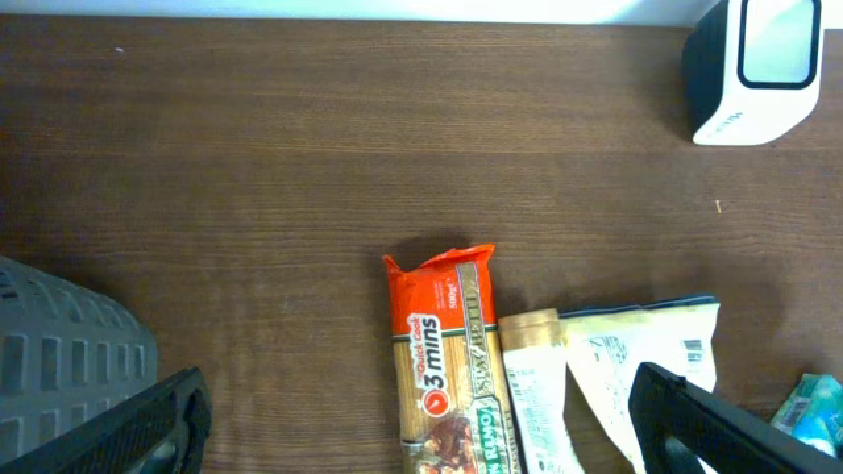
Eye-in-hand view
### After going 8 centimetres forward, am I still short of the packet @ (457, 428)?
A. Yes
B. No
A. Yes

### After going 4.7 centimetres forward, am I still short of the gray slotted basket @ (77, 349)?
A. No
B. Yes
B. Yes

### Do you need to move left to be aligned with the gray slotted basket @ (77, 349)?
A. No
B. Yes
B. Yes

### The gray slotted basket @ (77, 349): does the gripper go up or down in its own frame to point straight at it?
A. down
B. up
A. down

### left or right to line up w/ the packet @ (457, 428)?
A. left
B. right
B. right

